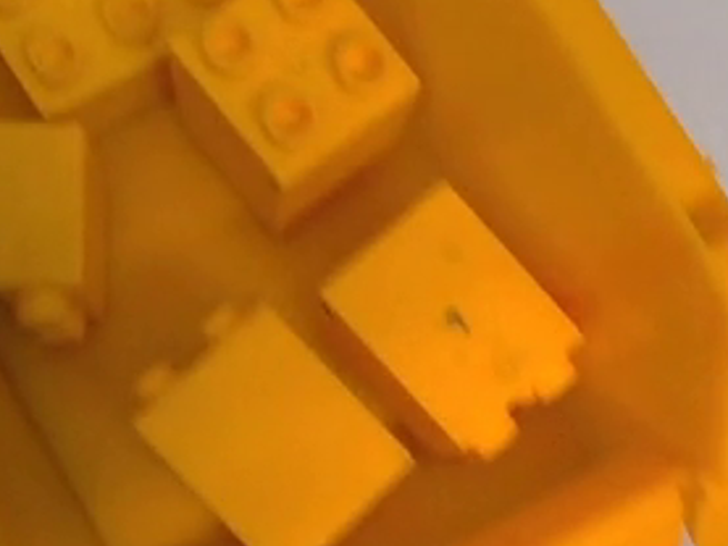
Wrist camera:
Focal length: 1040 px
Q1. In standard image pixel coordinates, would the check x(the yellow-orange lego at (x=474, y=345)) < x(the yellow brick at (x=82, y=3)) pass?
1: no
2: yes
A1. 1: no

Q2. If a divider were set up midway between the yellow brick at (x=82, y=3) and the yellow-orange lego at (x=474, y=345), which compartment would the yellow-orange lego at (x=474, y=345) end up in, from the camera's view: left or right?
1: left
2: right
A2. 2: right

Q3. With y growing downward, would a filter keeping objects whose y is smaller than the y of the yellow-orange lego at (x=474, y=345) keep the yellow brick at (x=82, y=3)?
1: yes
2: no
A3. 1: yes

